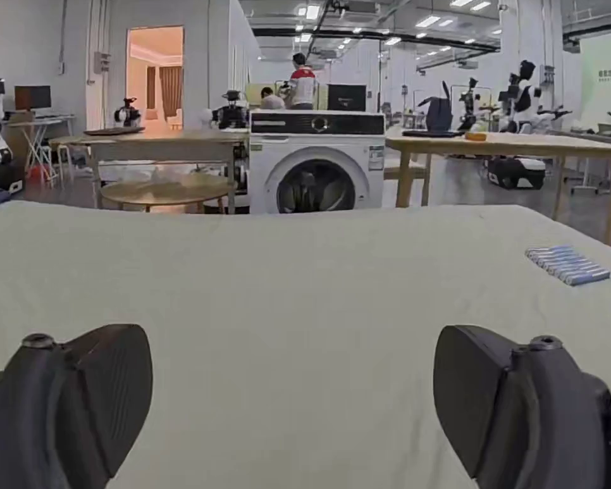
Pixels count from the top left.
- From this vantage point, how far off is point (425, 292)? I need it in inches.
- Around 23.9 in
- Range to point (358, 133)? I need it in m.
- Around 1.465 m
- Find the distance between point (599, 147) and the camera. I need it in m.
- Around 1.596 m
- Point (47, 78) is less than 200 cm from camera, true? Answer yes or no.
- No
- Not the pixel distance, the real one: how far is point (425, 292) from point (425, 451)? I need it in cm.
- Around 33.1 cm
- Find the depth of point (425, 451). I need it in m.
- Around 0.313 m
